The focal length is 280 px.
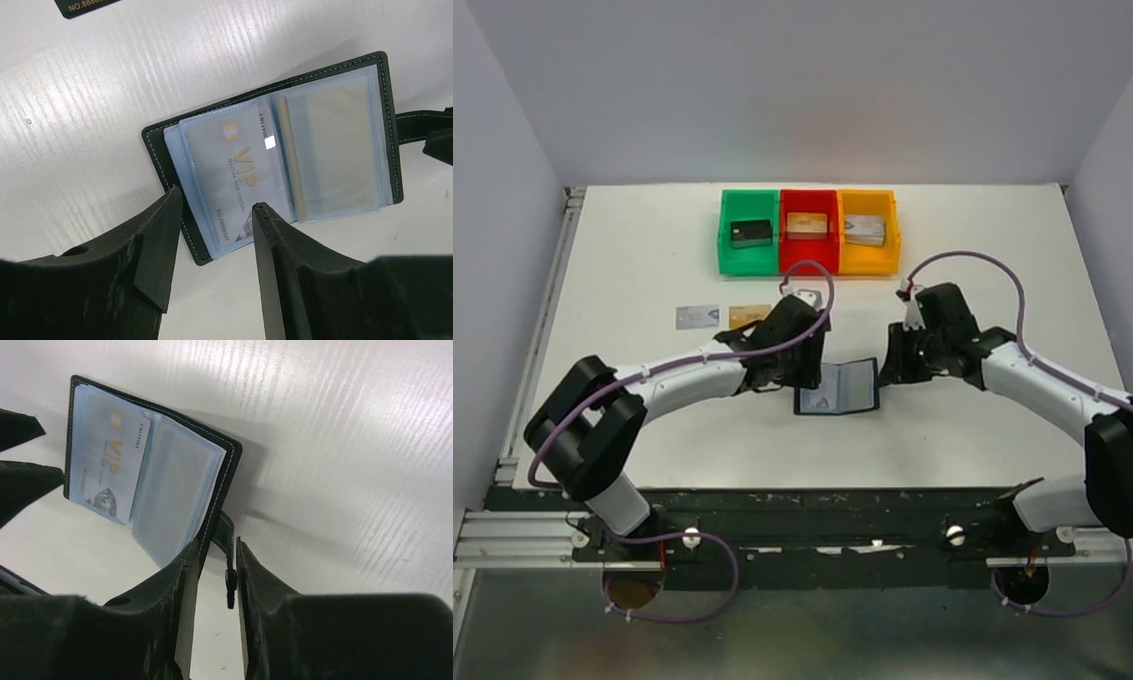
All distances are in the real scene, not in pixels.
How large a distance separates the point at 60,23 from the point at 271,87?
12.4 centimetres

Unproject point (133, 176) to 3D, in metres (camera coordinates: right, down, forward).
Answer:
(-0.060, 0.002, 0.174)

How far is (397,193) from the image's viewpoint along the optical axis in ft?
0.610

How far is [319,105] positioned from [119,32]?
0.124 meters

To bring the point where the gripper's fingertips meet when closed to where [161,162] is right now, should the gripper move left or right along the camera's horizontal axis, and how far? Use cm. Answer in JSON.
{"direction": "left", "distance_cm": 3.5}

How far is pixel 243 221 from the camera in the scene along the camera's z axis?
0.192 metres

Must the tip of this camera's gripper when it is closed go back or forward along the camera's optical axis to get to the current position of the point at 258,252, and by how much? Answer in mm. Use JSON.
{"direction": "back", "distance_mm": 25}

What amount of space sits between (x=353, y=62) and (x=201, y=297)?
0.628 ft

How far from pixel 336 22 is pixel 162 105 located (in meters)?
0.128

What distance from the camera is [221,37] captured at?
6.60 inches

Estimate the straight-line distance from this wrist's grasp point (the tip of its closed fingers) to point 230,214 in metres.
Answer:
0.041

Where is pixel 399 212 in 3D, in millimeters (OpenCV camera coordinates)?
(151, 35, 241)

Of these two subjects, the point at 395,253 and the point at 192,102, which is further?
the point at 395,253

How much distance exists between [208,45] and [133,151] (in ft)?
0.259

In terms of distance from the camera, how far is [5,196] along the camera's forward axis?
158 millimetres

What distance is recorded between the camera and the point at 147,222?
108mm

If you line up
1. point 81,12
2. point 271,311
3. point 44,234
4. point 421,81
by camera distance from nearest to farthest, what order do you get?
point 271,311, point 81,12, point 44,234, point 421,81

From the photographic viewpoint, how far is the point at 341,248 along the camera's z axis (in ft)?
0.767

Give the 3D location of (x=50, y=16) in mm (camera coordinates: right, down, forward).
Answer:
(-93, -82, 143)

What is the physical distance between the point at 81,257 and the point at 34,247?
125 millimetres

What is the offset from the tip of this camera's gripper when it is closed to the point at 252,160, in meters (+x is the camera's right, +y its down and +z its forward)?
(0.023, -0.027, 0.033)

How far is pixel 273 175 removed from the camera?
0.620 ft

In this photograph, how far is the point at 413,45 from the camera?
20.3cm

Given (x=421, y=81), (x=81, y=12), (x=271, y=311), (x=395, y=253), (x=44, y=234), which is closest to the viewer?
(x=271, y=311)

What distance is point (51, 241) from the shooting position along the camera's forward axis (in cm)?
17.1

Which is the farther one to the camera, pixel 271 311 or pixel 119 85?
pixel 119 85

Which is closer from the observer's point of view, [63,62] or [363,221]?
[63,62]
